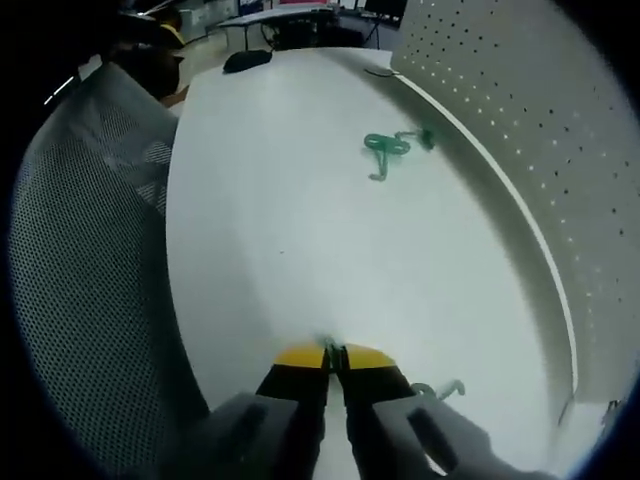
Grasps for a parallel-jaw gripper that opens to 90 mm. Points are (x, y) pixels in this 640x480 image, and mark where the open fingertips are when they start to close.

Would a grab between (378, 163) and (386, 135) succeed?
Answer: Yes

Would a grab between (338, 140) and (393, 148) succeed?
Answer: No

